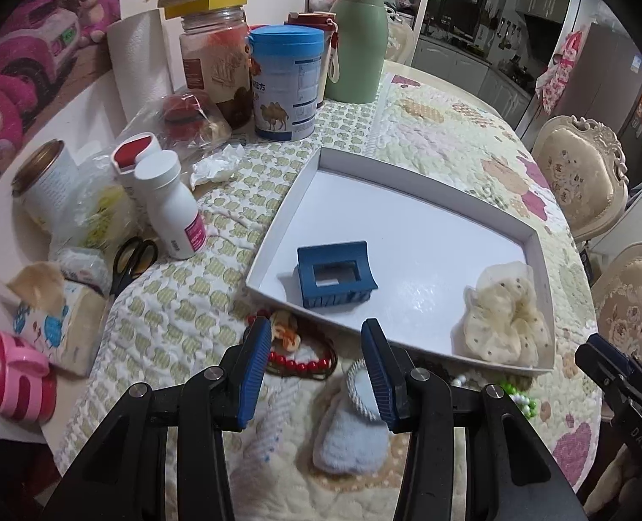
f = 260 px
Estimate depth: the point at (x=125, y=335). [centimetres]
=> I'd say 18.8 cm.
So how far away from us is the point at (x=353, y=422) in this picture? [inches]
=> Approximately 6.1 in.
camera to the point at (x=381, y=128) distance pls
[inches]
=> About 16.5 in.
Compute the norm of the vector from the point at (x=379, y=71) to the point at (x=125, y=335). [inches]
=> It's about 23.8 in.
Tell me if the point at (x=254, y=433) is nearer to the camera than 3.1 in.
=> No.
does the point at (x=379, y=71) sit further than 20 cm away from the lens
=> Yes.
